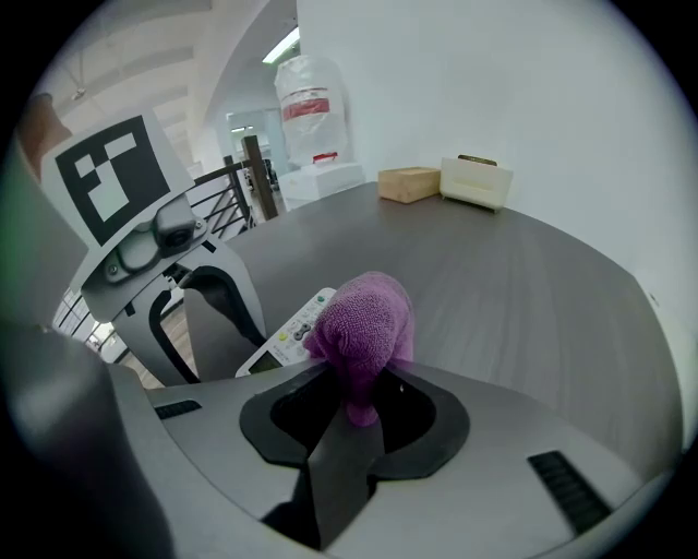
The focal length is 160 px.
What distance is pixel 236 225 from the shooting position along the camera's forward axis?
2120 millimetres

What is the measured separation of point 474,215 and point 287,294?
47.4 cm

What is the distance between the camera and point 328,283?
219 millimetres

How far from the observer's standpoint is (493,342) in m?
0.131

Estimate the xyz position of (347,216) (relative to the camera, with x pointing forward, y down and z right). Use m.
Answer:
(0.397, -0.151, -0.021)

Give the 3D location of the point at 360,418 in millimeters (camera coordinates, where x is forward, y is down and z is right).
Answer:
(98, 104, 4)

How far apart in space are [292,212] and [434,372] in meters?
0.532

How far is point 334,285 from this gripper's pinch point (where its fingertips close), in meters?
0.117

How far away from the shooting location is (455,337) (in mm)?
143

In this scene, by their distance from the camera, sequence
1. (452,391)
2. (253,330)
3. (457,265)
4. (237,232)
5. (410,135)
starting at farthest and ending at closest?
(237,232)
(410,135)
(457,265)
(253,330)
(452,391)

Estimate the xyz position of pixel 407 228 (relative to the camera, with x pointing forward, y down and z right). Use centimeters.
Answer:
(32.2, -9.9, 10.6)

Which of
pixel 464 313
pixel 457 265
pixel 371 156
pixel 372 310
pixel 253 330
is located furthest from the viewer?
pixel 371 156

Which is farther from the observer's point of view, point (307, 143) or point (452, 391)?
point (307, 143)

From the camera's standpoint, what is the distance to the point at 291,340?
13.9cm

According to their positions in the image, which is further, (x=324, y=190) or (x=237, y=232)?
(x=237, y=232)

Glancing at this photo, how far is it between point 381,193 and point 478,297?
43.2 cm

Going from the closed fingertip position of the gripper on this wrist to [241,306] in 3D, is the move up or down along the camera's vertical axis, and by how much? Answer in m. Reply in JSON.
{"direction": "up", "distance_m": 0.027}

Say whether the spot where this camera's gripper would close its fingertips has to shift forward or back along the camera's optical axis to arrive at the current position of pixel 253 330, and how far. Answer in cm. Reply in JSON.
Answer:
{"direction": "forward", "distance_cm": 2.8}

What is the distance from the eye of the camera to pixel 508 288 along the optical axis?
0.179 m

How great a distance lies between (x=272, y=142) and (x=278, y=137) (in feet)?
0.907

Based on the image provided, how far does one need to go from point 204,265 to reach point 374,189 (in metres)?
0.622

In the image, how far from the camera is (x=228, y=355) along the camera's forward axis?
0.479ft

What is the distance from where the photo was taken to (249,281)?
14.0cm

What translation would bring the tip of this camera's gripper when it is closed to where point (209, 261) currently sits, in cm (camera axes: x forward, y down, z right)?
(0.1, -6.6, -11.1)

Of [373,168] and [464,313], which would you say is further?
[373,168]

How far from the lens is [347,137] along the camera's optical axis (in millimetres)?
596

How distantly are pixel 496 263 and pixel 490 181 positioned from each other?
29.3 cm
